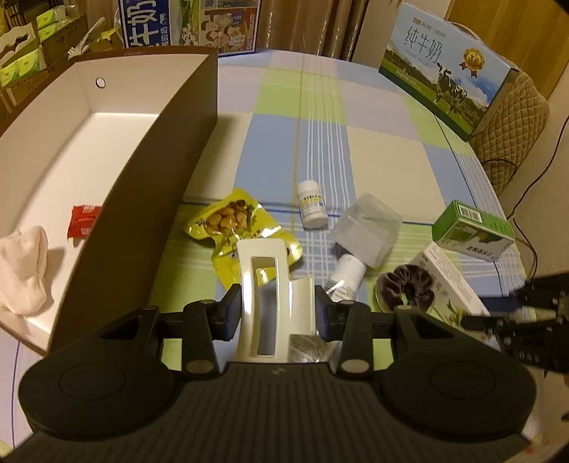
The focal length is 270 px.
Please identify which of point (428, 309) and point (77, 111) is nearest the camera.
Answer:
Point (428, 309) is nearer the lens.
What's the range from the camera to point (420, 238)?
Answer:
Depth: 0.290 m.
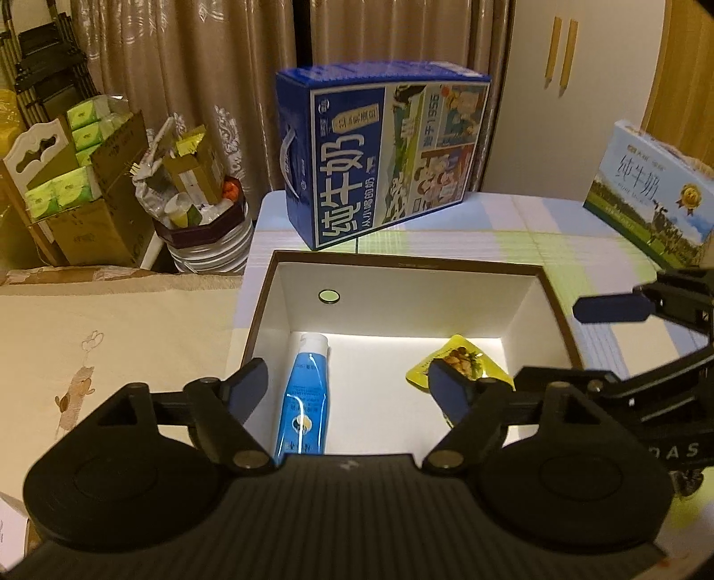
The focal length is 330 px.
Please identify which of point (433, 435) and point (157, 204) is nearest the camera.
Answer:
Point (433, 435) is nearer the lens.
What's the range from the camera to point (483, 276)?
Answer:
Depth: 0.277 m.
